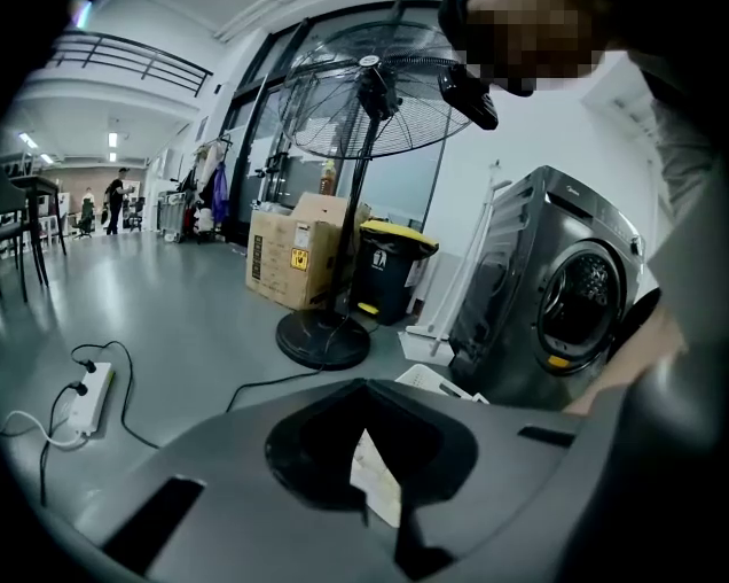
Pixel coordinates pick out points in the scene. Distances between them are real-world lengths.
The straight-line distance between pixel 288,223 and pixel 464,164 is 118 cm.
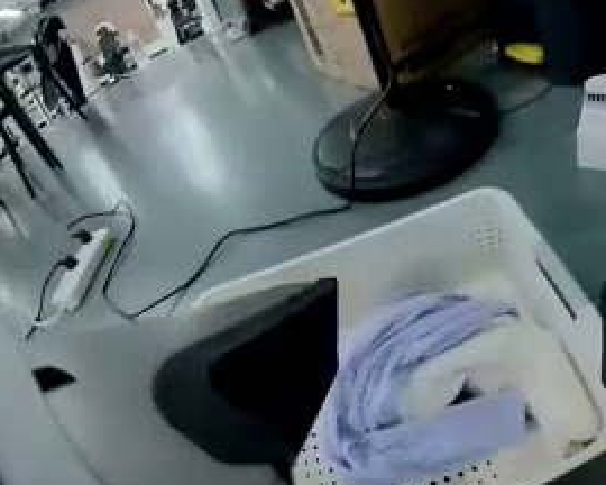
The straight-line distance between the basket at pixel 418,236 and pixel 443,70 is 73 cm.
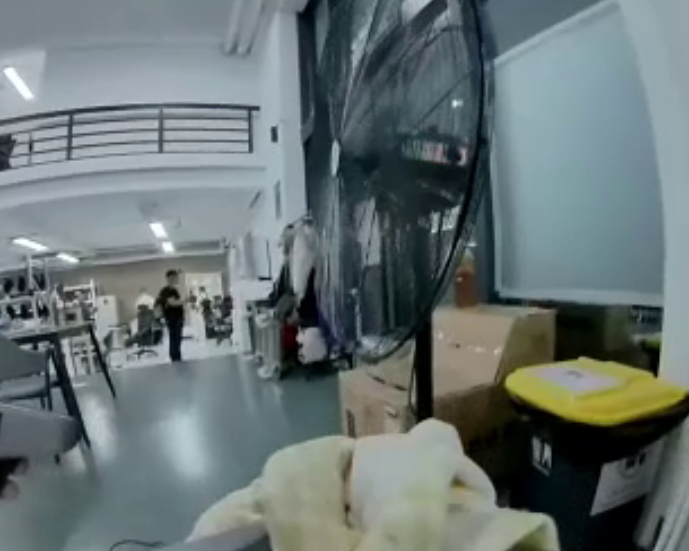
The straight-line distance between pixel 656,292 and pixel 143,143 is 550 cm.
